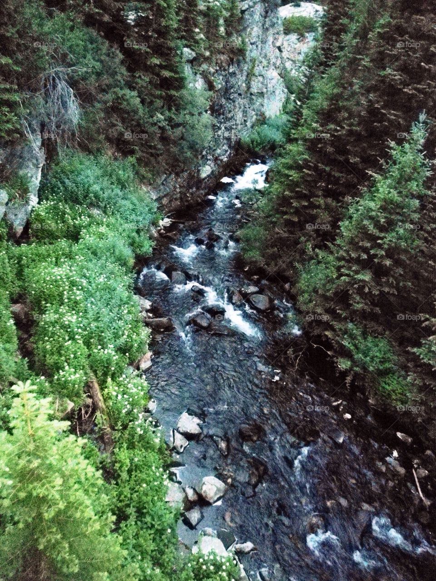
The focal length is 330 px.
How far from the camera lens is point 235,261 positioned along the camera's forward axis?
1547 cm

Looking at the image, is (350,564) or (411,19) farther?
(411,19)

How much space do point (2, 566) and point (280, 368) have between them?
870 cm

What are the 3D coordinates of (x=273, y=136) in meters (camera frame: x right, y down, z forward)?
(4.85, -13.58, 29.11)

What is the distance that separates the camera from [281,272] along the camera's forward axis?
1441cm

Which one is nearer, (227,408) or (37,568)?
(37,568)

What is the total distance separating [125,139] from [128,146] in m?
0.32

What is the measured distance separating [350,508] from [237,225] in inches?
550

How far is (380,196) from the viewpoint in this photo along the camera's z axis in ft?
32.1

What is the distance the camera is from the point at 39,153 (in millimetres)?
10438

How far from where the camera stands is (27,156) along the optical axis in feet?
32.8

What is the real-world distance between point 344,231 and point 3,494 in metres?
10.7

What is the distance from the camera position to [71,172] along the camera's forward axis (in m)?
12.3

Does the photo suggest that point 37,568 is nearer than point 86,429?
Yes

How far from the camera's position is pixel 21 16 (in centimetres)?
890

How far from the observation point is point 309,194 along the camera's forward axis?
12836 millimetres

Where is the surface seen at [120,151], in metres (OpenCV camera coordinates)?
(-4.33, -6.13, 14.66)

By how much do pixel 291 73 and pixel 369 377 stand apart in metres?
35.6

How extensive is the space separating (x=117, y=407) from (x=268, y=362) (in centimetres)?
537

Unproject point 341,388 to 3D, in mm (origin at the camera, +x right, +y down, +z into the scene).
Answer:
(3931, 3116, 10516)

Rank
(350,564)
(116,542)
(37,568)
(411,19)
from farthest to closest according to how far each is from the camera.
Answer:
(411,19)
(350,564)
(116,542)
(37,568)

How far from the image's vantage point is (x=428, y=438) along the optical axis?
9.26m

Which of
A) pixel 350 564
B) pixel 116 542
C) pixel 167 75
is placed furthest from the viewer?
pixel 167 75
